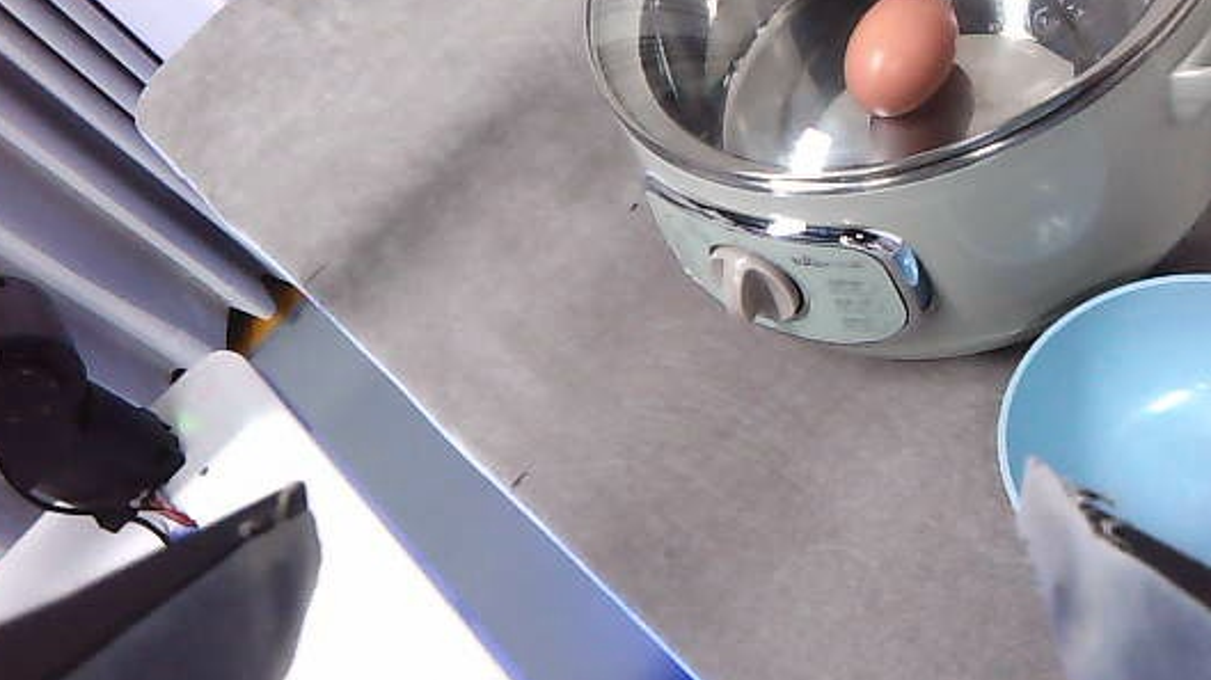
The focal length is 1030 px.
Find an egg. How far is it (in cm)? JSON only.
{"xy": [900, 49], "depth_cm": 41.9}
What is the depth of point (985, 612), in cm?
37.8
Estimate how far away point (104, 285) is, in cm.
152.5
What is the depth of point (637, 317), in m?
0.512
